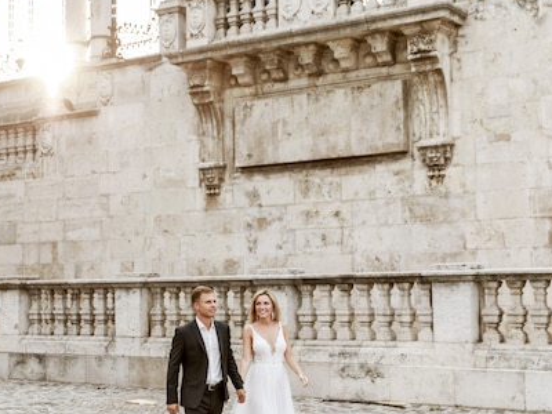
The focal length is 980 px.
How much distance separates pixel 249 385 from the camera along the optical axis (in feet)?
27.2

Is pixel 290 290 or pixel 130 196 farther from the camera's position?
pixel 130 196

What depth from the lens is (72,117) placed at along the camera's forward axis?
68.0ft

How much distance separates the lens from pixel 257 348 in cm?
833

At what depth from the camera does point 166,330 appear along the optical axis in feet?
49.9

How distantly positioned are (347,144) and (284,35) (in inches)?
85.8

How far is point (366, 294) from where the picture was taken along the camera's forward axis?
13.5 meters

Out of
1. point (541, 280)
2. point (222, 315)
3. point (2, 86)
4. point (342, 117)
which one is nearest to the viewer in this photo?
point (541, 280)

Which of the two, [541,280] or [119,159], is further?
[119,159]

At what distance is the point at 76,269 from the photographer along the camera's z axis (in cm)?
2026

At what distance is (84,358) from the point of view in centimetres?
1570

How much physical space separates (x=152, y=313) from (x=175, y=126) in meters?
5.17

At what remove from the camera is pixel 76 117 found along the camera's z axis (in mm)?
20663

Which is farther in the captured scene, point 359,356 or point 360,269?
point 360,269

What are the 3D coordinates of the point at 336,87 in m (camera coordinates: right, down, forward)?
(1.06, -2.12, 17.48)

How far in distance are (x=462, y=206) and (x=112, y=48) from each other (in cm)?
967

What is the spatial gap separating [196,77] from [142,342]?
565cm

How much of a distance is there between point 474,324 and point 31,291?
7897 millimetres

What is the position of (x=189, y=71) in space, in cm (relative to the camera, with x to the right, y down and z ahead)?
(-164, -258, 1855)

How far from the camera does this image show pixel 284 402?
8.28 meters

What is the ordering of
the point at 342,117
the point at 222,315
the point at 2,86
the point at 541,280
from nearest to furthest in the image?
1. the point at 541,280
2. the point at 222,315
3. the point at 342,117
4. the point at 2,86

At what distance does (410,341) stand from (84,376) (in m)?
5.58

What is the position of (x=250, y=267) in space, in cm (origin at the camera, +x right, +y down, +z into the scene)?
(-47, 111, 1808)
